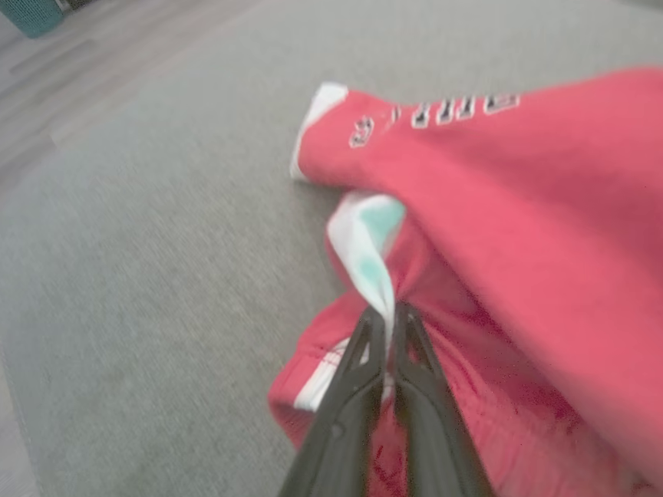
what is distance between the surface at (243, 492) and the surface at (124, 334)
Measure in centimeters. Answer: approximately 11.5 cm
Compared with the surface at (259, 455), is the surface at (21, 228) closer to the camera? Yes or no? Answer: no
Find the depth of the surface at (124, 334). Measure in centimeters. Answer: approximately 21.3 cm
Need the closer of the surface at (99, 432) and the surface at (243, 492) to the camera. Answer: the surface at (243, 492)
